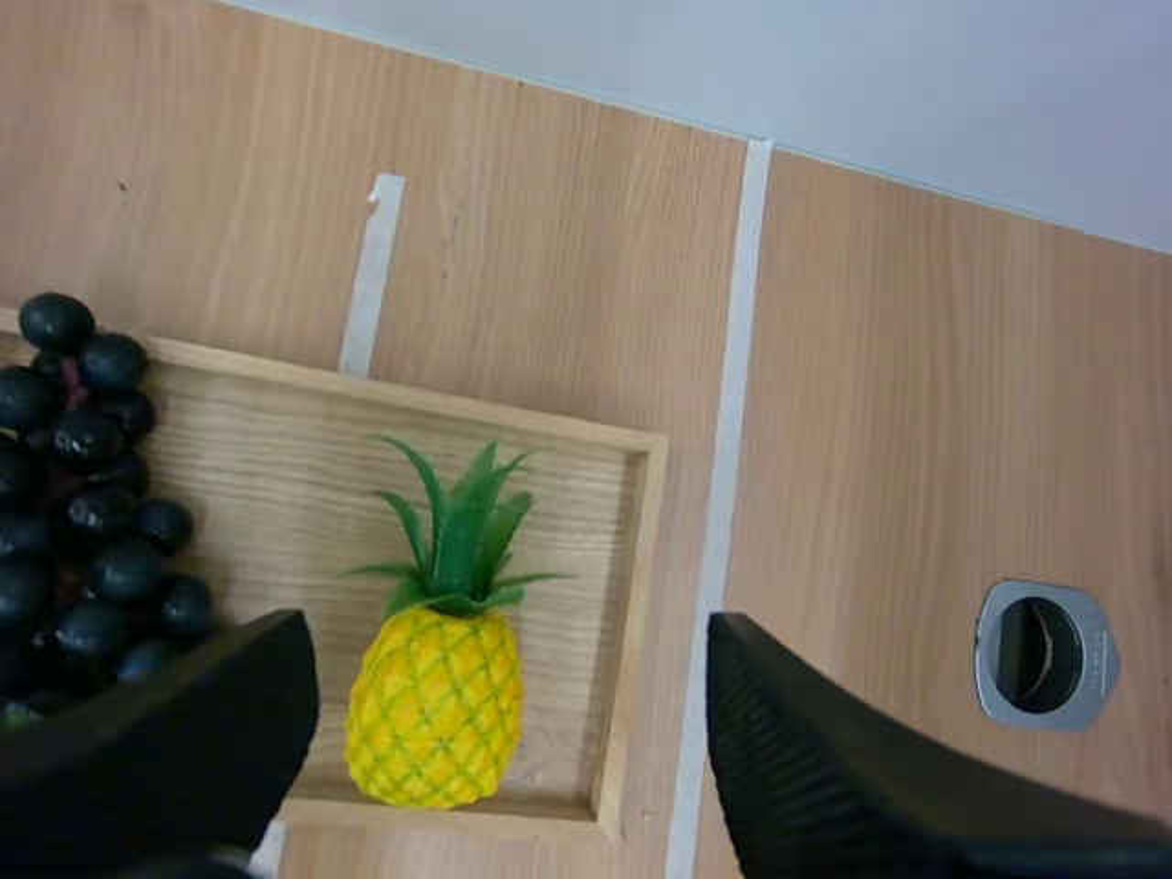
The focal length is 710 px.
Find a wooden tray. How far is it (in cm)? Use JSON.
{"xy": [262, 444], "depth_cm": 27.4}
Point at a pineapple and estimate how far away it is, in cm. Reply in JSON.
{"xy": [433, 722], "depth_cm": 22.1}
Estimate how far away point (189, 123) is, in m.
0.288
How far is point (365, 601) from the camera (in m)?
0.276
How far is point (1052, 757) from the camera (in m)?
0.340
